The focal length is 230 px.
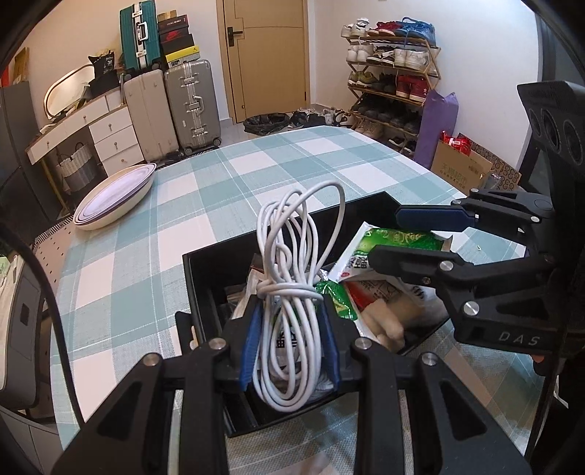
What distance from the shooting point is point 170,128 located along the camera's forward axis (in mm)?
1340

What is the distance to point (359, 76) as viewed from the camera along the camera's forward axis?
125.6 centimetres

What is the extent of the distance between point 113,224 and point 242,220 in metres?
0.241

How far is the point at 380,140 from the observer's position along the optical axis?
4.964 feet

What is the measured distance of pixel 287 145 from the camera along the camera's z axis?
45.0cm

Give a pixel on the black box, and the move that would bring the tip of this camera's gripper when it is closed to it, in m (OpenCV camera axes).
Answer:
(219, 263), offset (-0.053, -0.019, 0.030)

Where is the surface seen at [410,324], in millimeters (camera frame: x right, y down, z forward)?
(78, 54, 126)

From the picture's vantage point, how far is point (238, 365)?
0.070m

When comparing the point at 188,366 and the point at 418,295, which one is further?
the point at 418,295

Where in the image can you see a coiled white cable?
(293, 263)

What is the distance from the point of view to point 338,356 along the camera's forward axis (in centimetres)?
7.3

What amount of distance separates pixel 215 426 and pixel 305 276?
92 millimetres

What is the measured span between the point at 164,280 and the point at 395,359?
0.759 ft

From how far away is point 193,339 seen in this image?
0.118m

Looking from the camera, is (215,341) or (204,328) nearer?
(215,341)

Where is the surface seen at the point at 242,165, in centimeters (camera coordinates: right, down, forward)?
(-9.0, -14.4, 39.2)

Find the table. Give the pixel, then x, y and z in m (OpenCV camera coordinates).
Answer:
[293, 157], at (0.003, -0.161, 0.403)

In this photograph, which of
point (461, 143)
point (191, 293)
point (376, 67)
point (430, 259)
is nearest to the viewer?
point (430, 259)

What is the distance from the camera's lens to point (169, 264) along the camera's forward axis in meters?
0.233

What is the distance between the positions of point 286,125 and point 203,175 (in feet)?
2.842
